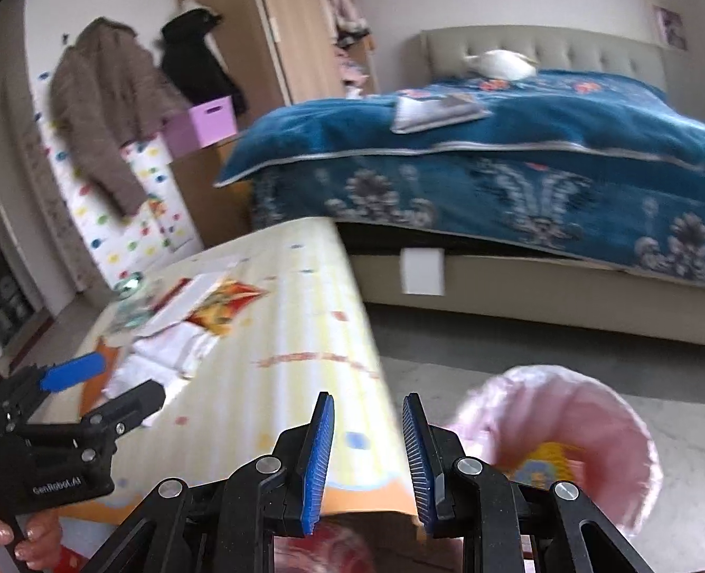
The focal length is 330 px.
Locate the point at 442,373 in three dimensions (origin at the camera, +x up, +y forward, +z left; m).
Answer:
(-0.204, 0.729, -0.212)

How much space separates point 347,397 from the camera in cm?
24.1

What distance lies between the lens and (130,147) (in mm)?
1287

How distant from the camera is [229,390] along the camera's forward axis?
25.2cm

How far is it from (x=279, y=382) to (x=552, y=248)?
1.593ft

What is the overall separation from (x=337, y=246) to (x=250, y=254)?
0.478 ft

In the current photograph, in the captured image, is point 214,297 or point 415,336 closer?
point 214,297

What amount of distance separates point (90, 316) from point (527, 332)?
2.390 meters

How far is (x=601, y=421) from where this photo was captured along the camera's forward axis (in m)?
0.303

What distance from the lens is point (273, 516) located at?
56mm

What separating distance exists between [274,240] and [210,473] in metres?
0.382

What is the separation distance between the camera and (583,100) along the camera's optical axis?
0.359 metres

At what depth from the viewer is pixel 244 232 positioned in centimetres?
157.3

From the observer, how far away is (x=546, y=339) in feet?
2.361

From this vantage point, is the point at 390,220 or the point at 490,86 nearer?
the point at 390,220

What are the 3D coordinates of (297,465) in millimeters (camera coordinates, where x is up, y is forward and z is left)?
(-45, 73, 15)

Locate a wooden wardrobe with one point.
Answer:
[289, 34]
